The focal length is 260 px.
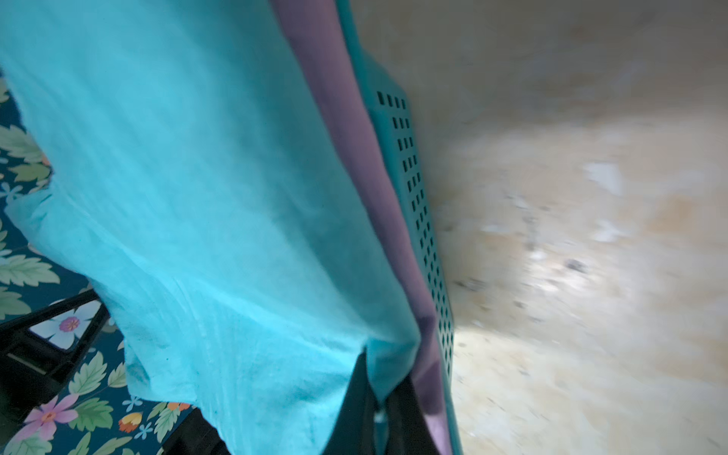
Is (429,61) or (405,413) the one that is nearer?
(405,413)

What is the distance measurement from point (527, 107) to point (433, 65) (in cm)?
5.8

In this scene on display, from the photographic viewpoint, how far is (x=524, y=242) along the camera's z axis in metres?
0.159

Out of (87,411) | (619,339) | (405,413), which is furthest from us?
(87,411)

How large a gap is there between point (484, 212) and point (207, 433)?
0.459 metres

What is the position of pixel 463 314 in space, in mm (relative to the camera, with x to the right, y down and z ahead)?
(73, 67, 200)

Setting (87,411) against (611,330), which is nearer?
(611,330)

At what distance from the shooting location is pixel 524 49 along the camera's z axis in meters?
0.129

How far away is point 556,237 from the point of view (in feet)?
0.490

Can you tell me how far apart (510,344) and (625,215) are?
0.352 ft

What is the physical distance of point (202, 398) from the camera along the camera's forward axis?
0.206 m

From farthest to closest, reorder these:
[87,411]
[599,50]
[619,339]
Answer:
[87,411] → [619,339] → [599,50]

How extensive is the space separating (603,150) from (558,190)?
2.5 centimetres

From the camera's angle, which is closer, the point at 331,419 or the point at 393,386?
the point at 393,386

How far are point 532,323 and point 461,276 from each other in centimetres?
5.3

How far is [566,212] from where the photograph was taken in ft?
0.467

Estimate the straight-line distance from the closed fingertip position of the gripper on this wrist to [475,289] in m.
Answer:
0.120

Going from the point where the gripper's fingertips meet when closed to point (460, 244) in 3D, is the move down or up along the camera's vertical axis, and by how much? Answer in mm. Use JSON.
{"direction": "up", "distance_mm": 36}

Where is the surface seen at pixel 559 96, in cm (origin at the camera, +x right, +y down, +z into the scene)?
(9.5, -5.9, 12.9)

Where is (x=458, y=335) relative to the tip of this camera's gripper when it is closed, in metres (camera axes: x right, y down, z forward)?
(0.072, 0.035, 0.113)

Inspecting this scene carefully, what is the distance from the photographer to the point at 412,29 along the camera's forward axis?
0.153 metres

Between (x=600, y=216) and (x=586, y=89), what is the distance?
0.201ft

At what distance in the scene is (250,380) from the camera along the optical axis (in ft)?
0.464

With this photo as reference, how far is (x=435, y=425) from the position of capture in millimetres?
86

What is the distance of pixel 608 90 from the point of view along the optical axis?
0.389 ft

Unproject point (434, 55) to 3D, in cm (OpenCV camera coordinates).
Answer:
(3.8, -9.3, 15.2)

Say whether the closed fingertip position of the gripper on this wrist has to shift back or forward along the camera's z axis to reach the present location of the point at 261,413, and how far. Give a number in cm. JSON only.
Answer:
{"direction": "forward", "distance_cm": 5.0}
